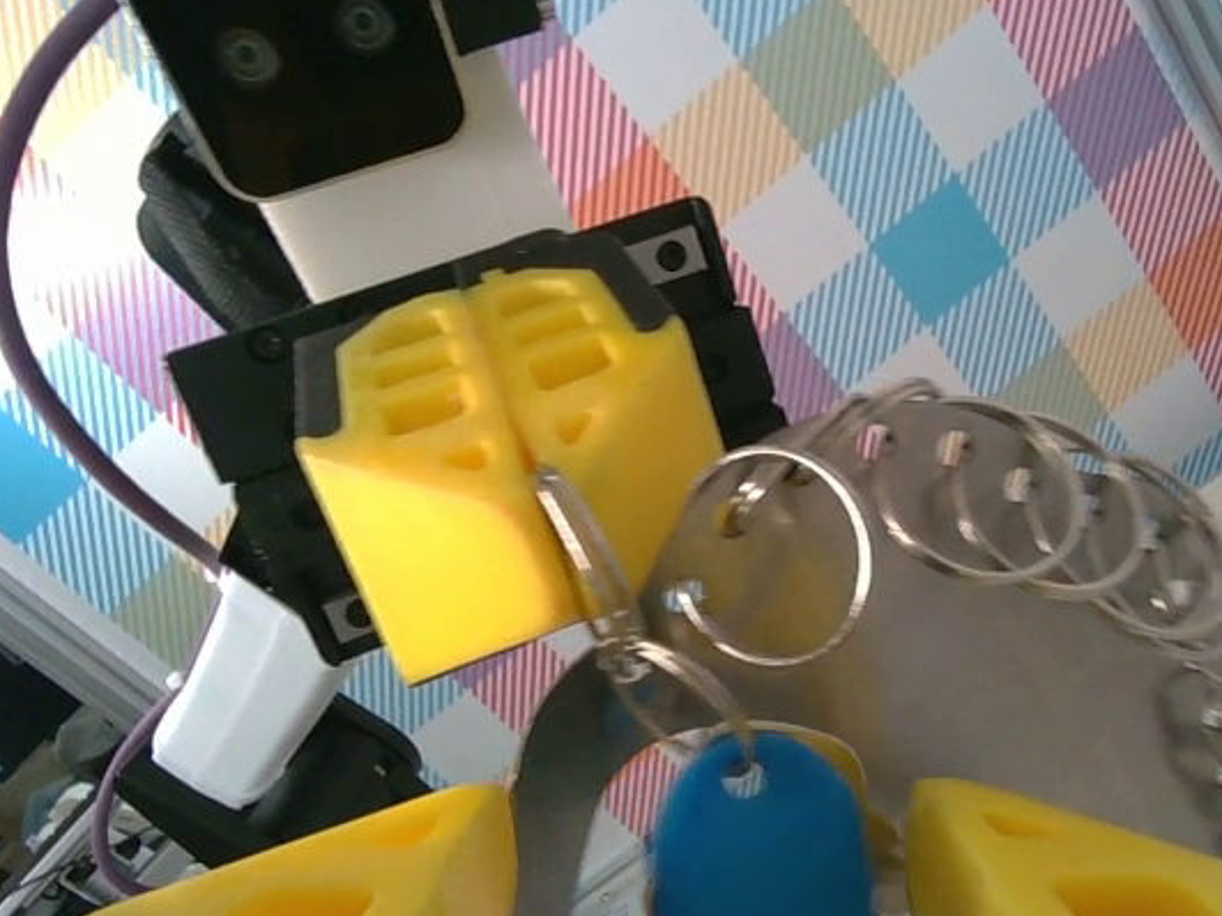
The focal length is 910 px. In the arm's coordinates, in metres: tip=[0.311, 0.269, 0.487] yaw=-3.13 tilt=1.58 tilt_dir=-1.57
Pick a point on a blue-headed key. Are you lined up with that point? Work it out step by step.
Blue-headed key: pixel (760, 901)
Where the gripper would land, going straight down: (705, 829)
Gap right in the picture ≈ 0.002 m
Gap up in the picture ≈ -0.006 m
Picture right, in the arm's axes = (cos(yaw), sin(yaw)) = (cos(-3.13), sin(-3.13)) = (-1.000, -0.012)
Picture up, in the arm's axes = (-sin(yaw), cos(yaw)) = (0.012, -1.000)
Move = gap right × picture right + gap up × picture up = 0.002 × (-1.000, -0.012) + (-0.006) × (0.012, -1.000) = (-0.002, 0.006) m
New position = tip + move = (0.311, 0.269) + (-0.002, 0.006) = (0.309, 0.275) m
Length of the move = √((-0.002)² + 0.006²) = 0.006 m
Lined up (within 0.02 m)? 0.006 < 0.02, so yes
